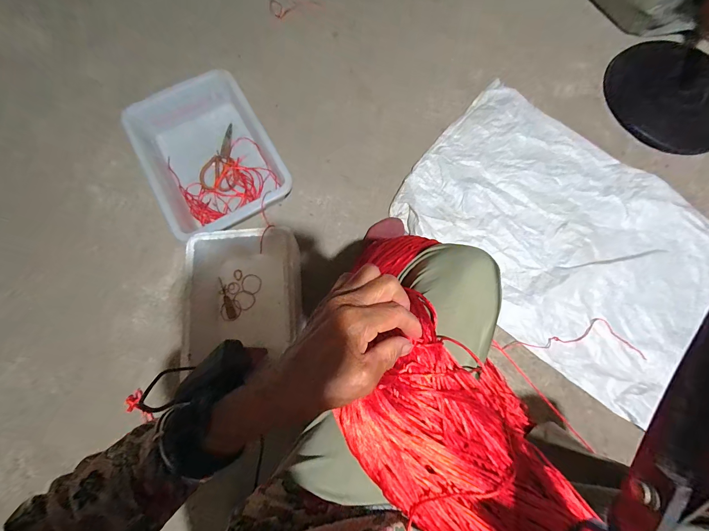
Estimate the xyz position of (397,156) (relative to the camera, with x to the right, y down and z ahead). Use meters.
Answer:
(0.125, -0.318, 0.898)

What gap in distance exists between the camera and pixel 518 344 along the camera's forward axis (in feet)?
2.482

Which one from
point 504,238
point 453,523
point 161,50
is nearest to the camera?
point 453,523

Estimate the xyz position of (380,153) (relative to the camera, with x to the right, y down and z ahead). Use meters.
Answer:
(0.076, -0.326, 0.894)

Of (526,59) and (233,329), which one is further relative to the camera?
(526,59)

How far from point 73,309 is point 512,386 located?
1145mm

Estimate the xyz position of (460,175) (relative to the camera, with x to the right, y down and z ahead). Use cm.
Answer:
(29.4, -25.1, 85.9)

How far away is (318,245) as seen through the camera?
79.9 cm

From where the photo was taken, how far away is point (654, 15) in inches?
38.01

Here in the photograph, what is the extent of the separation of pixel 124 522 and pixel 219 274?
1.906ft

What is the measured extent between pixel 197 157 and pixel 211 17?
499 millimetres

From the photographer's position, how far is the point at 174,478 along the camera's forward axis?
21.9 centimetres

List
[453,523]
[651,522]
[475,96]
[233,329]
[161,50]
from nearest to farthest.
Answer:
[651,522]
[453,523]
[233,329]
[475,96]
[161,50]

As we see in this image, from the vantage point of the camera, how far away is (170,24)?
3.241 ft

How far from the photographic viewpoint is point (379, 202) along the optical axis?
2.745 feet

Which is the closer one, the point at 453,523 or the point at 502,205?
the point at 453,523

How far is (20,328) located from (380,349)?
1.018 meters

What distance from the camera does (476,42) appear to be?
3.366 feet

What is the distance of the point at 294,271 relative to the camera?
26.12 inches

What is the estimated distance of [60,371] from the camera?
2.565 feet

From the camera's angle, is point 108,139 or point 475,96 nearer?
point 475,96

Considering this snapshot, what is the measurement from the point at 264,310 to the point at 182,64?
2.998 feet

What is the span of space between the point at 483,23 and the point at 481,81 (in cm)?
26.1
